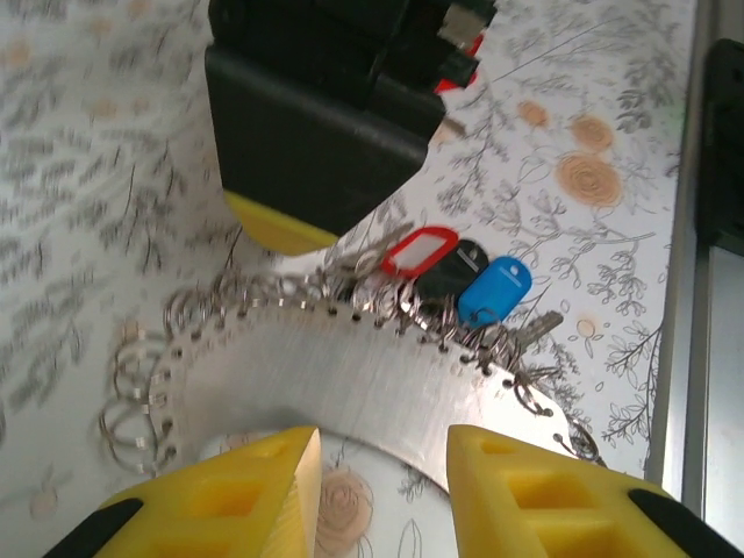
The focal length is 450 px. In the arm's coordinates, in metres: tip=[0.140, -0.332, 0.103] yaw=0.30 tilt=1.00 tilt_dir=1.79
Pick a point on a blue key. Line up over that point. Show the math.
Blue key: at (502, 285)
Where the gripper would land: (353, 491)
Error right in the picture ≈ 0.065 m
Error up in the picture ≈ 0.084 m
Picture right, in the arm's axes = (cos(yaw), sin(yaw)) = (cos(0.30), sin(0.30)) = (0.955, 0.296)
Picture up, in the arm's axes = (-sin(yaw), cos(yaw)) = (-0.296, 0.955)
Move = error right × picture right + error up × picture up = 0.065 × (0.955, 0.296) + 0.084 × (-0.296, 0.955) = (0.037, 0.099) m
Target = tip + move = (0.140, -0.332) + (0.037, 0.099) = (0.177, -0.233) m
Length of the move = √(0.037² + 0.099²) = 0.106 m
Lined up before moving (within 0.02 m)? 0.106 ≥ 0.02, so no
